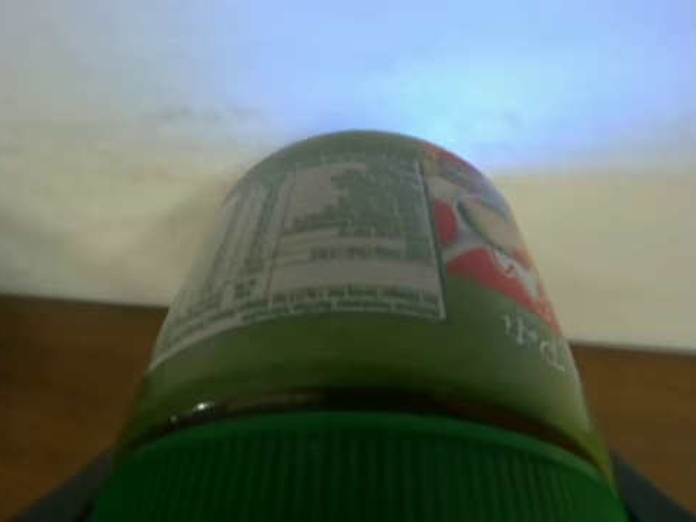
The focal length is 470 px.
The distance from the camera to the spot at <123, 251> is 0.291 m.
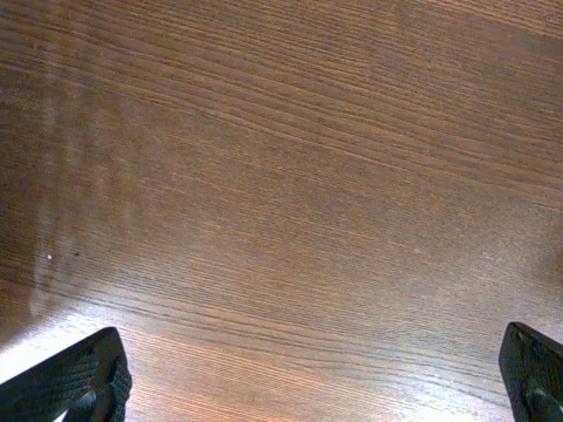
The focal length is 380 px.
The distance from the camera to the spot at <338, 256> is 0.278 m.
